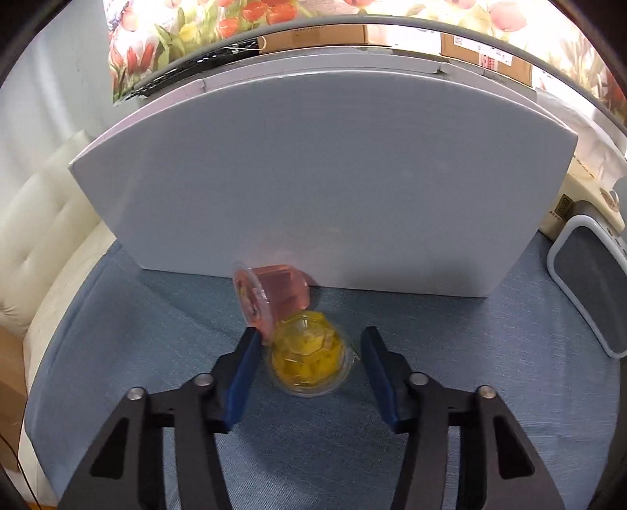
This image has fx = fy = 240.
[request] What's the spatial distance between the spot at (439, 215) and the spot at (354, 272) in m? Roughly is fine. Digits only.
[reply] 0.06
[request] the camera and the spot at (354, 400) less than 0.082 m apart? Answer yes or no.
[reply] No.
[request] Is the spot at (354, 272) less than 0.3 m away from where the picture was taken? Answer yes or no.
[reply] Yes.
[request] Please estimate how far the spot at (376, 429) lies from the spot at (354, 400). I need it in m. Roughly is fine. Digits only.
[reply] 0.02
